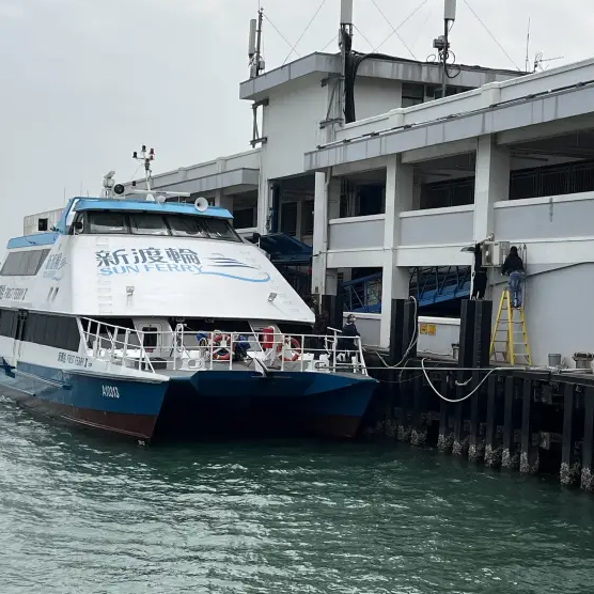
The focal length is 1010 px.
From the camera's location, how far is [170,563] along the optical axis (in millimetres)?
11234

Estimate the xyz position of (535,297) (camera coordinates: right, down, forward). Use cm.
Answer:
(444, 1, 1874)

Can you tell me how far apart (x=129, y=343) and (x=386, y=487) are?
5.87 m

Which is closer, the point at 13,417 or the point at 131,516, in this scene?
the point at 131,516

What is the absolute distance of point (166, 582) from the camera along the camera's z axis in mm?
10578

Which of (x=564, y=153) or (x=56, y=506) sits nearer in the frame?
(x=56, y=506)

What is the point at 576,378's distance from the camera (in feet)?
50.8

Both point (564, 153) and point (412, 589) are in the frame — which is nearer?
point (412, 589)

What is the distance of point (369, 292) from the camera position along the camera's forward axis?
1022 inches

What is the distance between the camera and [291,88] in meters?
29.4

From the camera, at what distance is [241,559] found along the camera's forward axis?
11.5 m

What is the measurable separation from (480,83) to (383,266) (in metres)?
8.85

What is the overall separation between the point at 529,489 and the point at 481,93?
883 centimetres

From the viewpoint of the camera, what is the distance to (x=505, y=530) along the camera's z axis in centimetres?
1314

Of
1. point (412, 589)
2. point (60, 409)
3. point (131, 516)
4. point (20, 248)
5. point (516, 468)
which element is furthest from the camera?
point (20, 248)

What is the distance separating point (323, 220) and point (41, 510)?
1396 cm

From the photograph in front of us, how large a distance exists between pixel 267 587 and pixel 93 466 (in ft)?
21.3

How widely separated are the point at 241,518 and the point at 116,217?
9.95m

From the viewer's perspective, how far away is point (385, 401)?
2038cm

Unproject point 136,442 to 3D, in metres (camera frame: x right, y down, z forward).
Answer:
(-2.90, 2.63, 18.12)

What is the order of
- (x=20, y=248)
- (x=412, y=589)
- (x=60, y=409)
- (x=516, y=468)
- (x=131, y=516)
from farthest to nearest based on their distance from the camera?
(x=20, y=248) → (x=60, y=409) → (x=516, y=468) → (x=131, y=516) → (x=412, y=589)

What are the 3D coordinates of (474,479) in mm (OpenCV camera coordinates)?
(2838, 2906, 16059)

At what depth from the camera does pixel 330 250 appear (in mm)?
25607
